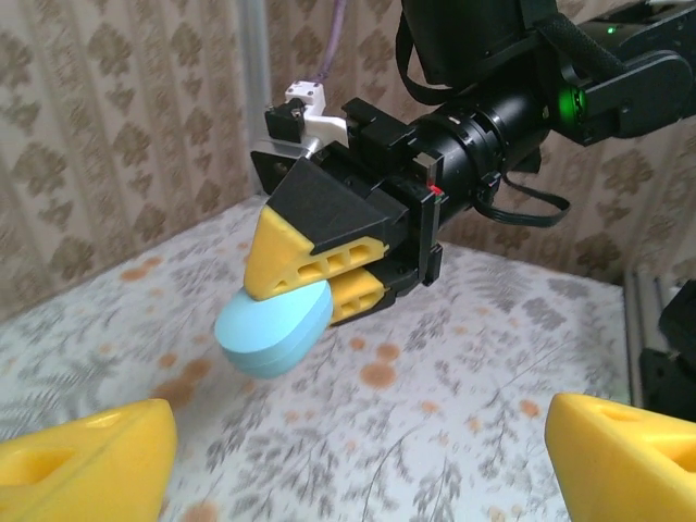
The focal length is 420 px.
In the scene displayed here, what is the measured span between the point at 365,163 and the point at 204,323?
409 millimetres

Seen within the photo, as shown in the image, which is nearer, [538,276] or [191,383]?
[191,383]

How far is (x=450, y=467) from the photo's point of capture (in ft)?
1.25

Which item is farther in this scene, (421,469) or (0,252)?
(0,252)

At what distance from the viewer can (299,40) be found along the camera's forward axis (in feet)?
2.55

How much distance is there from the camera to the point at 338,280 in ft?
0.73

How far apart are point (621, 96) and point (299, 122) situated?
171 millimetres

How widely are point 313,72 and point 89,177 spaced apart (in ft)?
1.41

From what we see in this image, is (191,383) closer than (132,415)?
No

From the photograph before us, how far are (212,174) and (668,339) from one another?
76.7 centimetres

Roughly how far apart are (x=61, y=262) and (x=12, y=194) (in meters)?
0.12

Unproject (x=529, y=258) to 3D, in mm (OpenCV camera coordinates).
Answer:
(317, -6, 756)

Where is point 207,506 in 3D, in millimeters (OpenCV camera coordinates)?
(-118, 200, 343)

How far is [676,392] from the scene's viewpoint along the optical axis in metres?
0.42

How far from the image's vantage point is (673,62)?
0.686ft

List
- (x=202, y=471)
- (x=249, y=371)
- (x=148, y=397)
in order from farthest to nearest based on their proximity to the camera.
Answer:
(x=148, y=397) → (x=202, y=471) → (x=249, y=371)

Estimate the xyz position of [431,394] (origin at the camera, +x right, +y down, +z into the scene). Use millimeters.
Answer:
(85, 142, 454)

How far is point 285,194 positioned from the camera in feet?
0.63

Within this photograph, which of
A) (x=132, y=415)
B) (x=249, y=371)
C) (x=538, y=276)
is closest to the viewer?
(x=132, y=415)

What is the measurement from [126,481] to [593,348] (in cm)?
56.7

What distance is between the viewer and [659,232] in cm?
64.1

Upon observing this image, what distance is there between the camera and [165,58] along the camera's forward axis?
2.231 ft

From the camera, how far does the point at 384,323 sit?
0.55m
